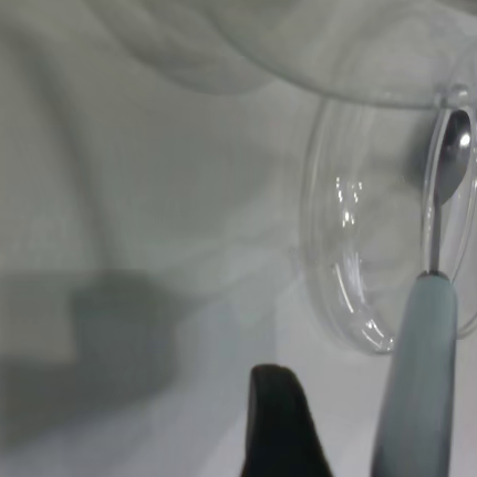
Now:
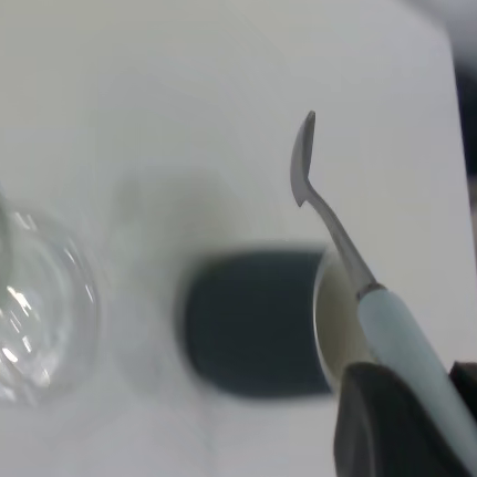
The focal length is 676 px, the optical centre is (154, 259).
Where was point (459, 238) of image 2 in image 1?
out of view
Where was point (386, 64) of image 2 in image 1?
out of view
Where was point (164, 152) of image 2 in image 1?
out of view
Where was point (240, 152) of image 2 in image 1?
out of view
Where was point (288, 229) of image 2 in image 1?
out of view
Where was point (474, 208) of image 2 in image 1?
out of view
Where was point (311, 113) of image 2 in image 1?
out of view
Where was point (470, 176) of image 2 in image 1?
out of view
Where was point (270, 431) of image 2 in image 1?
out of view
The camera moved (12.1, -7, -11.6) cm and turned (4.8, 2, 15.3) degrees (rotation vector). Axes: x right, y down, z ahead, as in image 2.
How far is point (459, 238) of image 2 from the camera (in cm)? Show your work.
Same point in image 1: out of view, so can't triangulate
Depth ≈ 81.4 cm
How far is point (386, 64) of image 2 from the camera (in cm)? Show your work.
Same point in image 1: out of view, so can't triangulate
Depth ≈ 70.0 cm
